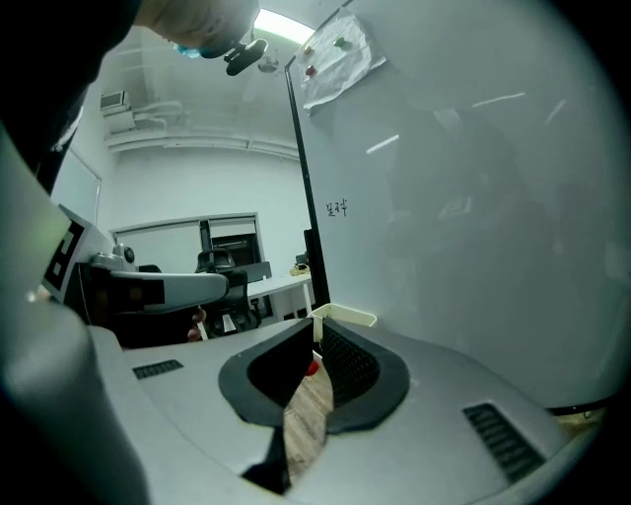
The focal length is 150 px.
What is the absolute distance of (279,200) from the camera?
8.417ft

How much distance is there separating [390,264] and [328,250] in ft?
0.412

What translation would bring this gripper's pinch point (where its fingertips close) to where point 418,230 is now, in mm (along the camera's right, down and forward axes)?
(134, -76, 56)

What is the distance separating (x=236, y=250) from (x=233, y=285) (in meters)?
1.175

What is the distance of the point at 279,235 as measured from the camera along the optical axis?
2.525 metres

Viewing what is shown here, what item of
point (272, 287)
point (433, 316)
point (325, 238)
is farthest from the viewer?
point (272, 287)

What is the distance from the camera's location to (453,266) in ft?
0.445

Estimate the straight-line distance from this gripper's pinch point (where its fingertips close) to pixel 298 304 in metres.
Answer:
2.489

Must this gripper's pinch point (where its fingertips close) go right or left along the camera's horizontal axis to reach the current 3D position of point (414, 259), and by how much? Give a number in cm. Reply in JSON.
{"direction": "right", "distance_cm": 13.5}

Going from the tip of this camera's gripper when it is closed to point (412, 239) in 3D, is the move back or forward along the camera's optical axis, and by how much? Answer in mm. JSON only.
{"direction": "forward", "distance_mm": 64}

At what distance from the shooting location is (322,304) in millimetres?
325

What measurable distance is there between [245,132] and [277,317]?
3062 mm

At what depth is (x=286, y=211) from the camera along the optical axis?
262.8cm

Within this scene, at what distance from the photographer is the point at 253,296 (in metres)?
1.495

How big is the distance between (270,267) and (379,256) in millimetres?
2354

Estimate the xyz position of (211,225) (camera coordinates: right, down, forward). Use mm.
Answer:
(-1596, -354, 1985)

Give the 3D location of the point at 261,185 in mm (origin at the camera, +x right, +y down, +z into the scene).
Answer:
(-943, -1091, 2391)

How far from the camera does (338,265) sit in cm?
27.8

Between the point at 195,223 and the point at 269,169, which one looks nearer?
the point at 195,223

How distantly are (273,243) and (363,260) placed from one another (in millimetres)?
2360

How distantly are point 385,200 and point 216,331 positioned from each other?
1.628 m

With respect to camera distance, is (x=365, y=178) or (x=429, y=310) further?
(x=365, y=178)

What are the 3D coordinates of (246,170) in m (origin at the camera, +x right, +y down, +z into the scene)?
(-1.181, -1.343, 2.240)

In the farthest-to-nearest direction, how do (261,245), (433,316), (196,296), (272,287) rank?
1. (261,245)
2. (272,287)
3. (433,316)
4. (196,296)

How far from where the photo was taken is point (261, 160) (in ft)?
7.833

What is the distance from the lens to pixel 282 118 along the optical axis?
2.206 meters

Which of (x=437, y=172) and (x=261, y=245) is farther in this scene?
(x=261, y=245)
